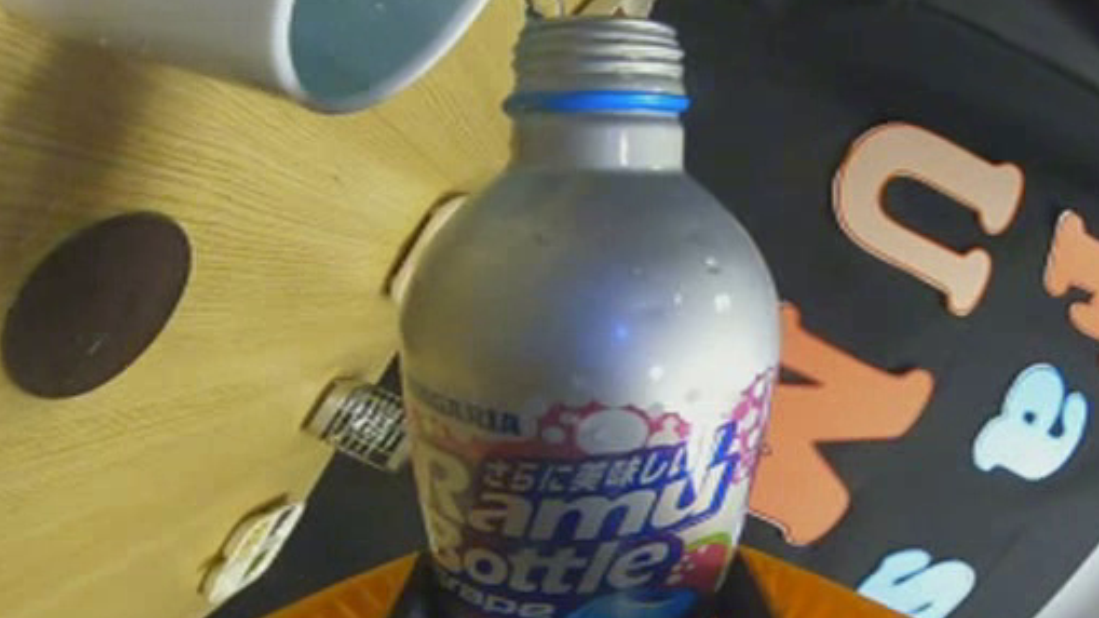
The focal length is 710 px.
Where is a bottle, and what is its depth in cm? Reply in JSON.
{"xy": [594, 305], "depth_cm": 9.2}
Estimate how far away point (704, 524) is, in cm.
10.9
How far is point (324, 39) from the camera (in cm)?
14.8
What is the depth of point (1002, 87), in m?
0.762
